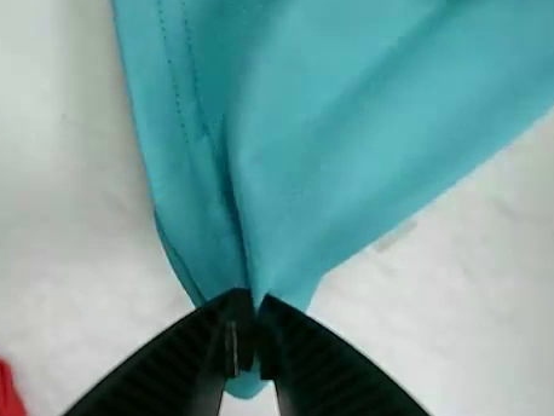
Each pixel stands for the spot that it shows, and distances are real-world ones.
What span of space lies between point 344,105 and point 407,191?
0.037m

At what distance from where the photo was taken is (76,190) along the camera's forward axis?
8.14 inches

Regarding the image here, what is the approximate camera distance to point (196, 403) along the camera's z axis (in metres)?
0.095

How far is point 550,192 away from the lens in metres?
0.200

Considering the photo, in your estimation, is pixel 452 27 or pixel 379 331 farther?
pixel 379 331

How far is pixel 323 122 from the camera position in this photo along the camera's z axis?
182 mm

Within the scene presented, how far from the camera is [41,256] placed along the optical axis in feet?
0.710

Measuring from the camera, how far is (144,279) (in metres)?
0.218

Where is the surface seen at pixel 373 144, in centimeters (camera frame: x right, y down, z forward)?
(3.2, -2.1, 18.2)

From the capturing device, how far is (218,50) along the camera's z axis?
0.599ft

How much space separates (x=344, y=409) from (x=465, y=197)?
129 mm

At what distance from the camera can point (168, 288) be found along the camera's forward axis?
21.9 centimetres

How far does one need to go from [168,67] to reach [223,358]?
0.106m

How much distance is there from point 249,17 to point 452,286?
126mm

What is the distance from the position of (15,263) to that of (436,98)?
6.70 inches

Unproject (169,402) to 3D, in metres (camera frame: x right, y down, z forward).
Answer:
(-0.018, 0.033, 0.093)

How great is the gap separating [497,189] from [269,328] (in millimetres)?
118

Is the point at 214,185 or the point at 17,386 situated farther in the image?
the point at 17,386

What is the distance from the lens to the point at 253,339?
12.7 centimetres

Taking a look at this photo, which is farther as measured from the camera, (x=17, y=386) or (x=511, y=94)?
(x=17, y=386)

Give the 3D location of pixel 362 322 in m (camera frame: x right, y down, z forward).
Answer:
(0.035, 0.047, 0.221)
